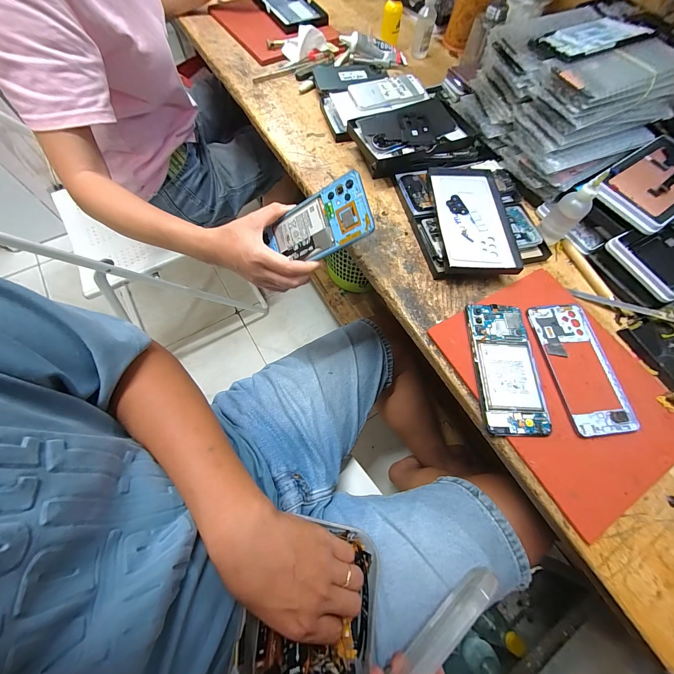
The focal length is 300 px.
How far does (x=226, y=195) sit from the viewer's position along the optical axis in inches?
28.59

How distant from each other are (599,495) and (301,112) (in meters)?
0.681

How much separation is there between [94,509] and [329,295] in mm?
871

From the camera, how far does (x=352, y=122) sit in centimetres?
46.2

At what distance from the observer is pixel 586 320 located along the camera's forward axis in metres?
0.377

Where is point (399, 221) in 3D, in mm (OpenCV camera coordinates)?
(92, -169, 439)

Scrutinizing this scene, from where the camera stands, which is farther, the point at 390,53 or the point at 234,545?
the point at 390,53

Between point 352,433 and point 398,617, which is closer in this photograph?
point 398,617

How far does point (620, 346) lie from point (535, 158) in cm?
27.2

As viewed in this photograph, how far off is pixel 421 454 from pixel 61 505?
0.677 meters

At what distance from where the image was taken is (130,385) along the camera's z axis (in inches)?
11.74

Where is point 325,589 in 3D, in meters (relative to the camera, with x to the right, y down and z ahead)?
(-0.010, 0.228, 0.269)

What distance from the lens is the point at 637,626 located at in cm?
25.9

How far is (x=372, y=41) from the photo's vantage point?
569mm

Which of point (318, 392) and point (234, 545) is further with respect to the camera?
point (318, 392)

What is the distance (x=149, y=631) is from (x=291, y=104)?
69.5 centimetres

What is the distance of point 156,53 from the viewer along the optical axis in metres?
0.464

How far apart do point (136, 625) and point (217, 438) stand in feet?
0.454

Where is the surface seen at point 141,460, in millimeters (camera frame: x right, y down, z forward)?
(-183, 116, 279)

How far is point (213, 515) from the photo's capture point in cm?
26.1

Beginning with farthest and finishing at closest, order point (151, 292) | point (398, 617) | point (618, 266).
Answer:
point (151, 292) → point (618, 266) → point (398, 617)

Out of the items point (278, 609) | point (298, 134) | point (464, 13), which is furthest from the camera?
point (464, 13)

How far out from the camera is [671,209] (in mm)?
365
